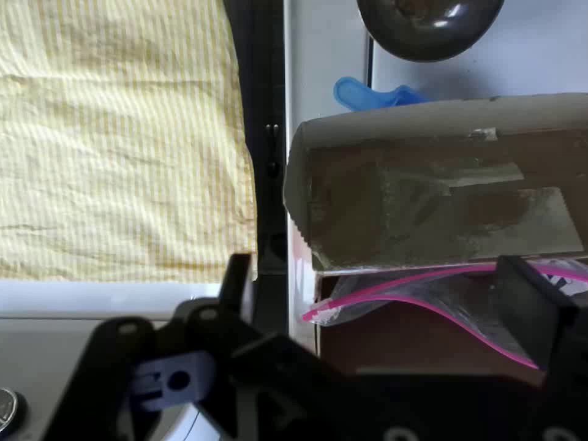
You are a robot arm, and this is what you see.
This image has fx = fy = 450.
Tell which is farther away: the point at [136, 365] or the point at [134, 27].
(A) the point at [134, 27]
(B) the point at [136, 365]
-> A
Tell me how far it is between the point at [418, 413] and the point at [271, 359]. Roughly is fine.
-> 3 cm.
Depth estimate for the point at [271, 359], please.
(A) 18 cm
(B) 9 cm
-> B
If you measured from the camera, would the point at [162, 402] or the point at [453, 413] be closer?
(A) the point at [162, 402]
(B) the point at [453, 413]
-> B
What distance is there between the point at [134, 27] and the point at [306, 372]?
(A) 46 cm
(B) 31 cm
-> B
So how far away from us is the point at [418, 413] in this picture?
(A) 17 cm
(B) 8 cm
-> B
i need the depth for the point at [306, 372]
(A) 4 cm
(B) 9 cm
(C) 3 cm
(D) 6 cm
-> B
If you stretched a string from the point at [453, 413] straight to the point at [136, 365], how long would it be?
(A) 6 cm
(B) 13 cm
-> A
